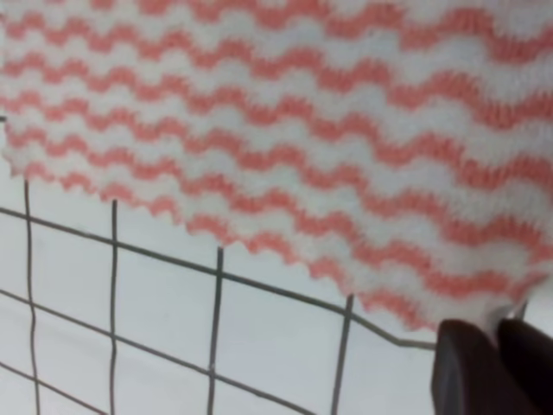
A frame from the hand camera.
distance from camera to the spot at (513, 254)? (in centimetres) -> about 13.2 cm
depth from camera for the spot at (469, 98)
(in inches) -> about 5.1 in
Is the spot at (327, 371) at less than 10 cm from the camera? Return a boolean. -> false
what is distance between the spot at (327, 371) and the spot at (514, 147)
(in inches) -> about 3.4 in
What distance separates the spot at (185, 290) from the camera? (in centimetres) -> about 18.8 cm
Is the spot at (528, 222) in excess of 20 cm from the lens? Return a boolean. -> false
